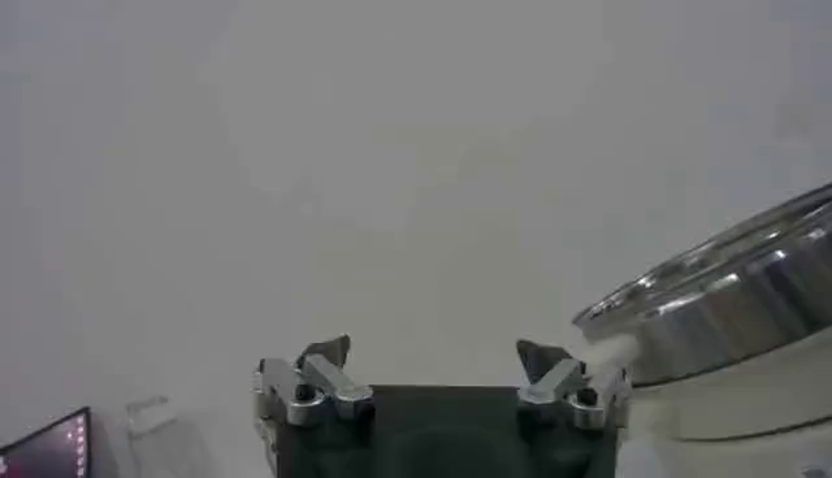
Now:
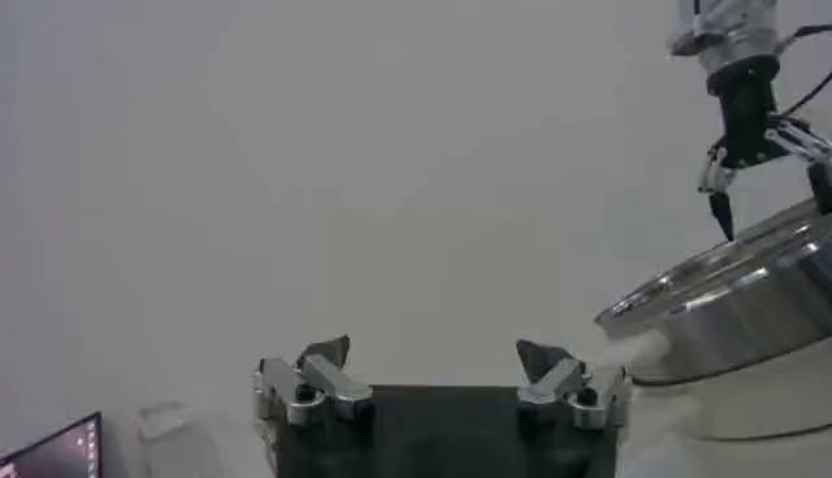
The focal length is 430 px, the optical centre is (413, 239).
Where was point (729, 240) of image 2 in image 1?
[709, 241]
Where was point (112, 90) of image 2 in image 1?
[99, 86]
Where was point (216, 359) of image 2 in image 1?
[204, 355]
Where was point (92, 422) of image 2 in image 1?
[81, 417]
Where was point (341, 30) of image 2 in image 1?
[329, 26]
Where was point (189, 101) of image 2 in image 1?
[177, 98]
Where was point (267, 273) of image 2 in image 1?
[255, 270]
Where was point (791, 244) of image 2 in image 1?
[761, 250]
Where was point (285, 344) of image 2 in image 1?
[273, 341]
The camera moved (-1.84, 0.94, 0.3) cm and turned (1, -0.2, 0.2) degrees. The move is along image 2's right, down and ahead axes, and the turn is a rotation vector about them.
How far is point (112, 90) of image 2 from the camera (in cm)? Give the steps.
In image 1: (99, 86)
Lens distortion: small
Without the rotation = (99, 86) rotated by (-1, 0.2, -0.2) degrees = (103, 96)
Disparity in x = 103 - 112 = -9 px, too small to triangulate
Depth ≈ 72.7 cm
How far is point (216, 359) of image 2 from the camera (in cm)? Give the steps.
In image 1: (204, 355)
Lens distortion: small
Without the rotation = (204, 355) rotated by (-1, 0.2, -0.2) degrees = (205, 364)
Disparity in x = 205 - 216 = -11 px
Pixels from centre = 205 - 413 = -208 px
Depth = (focal length × move right - pixels from centre × move ahead) / disparity = (430 × (-1.84) - (-208) × 0.3) / (-11) = (-791.2 - (-62.4)) / (-11) = -728.8 / (-11) = 66.3 cm
